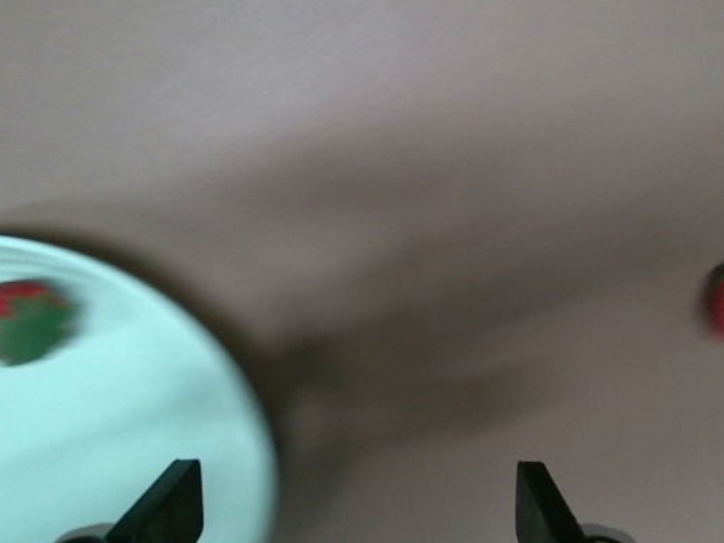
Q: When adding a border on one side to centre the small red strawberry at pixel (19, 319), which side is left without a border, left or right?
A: Right.
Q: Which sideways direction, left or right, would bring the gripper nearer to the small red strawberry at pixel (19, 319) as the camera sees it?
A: Left.
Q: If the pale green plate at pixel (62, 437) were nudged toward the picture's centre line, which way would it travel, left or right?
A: Right.
